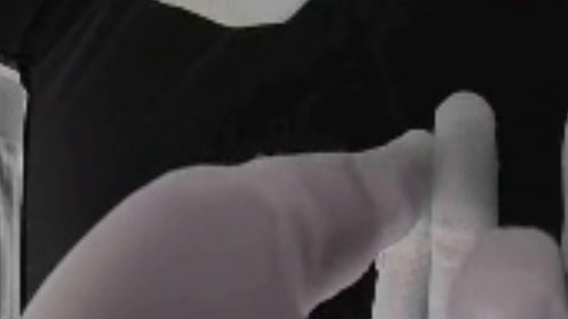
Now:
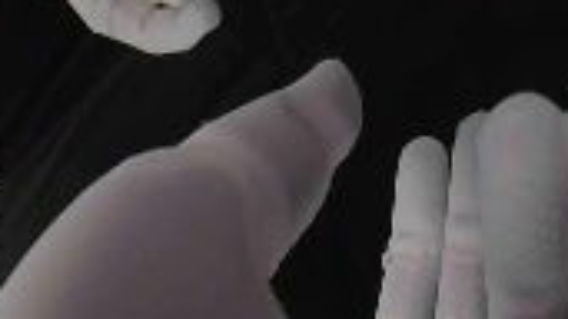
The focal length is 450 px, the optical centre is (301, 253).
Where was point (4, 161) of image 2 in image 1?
[35, 47]
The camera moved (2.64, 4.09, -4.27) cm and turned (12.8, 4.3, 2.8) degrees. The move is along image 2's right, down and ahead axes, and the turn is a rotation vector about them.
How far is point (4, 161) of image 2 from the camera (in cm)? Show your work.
Same point in image 1: (35, 47)
Lens distortion: too large to triangulate
Depth ≈ 138.5 cm
